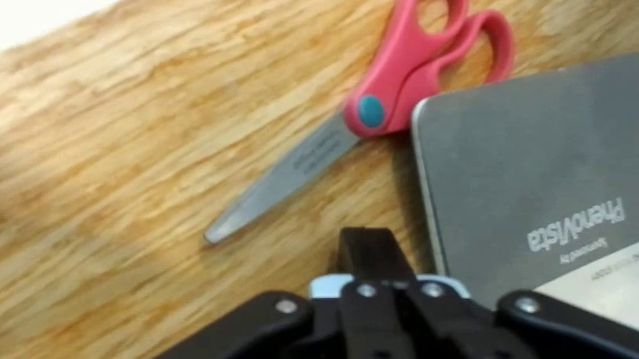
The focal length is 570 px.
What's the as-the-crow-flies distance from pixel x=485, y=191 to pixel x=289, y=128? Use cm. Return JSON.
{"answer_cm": 7.1}
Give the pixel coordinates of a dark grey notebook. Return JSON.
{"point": [541, 158]}
